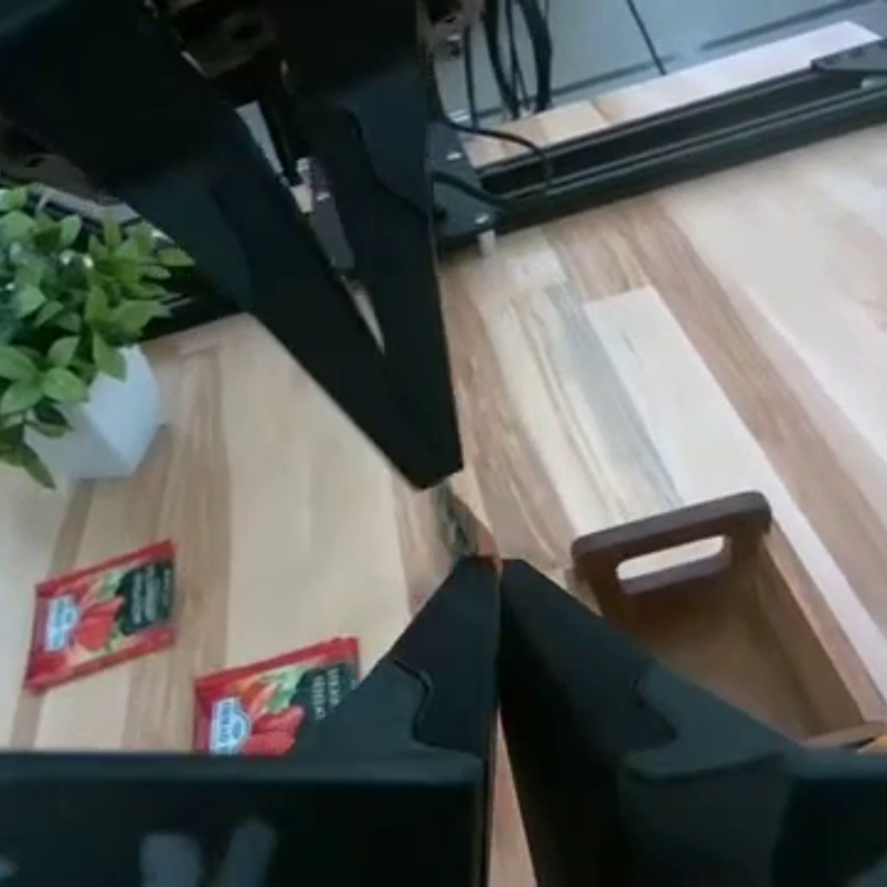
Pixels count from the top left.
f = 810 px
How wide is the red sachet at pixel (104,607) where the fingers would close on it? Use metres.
Looks like 0.074 metres.
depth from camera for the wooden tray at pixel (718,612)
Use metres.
It's roughly 0.303 metres from the lens.
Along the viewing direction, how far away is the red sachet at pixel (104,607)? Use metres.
It's roughly 0.400 metres from the lens.
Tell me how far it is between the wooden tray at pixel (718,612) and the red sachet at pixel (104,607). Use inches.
It comes to 11.3 inches.
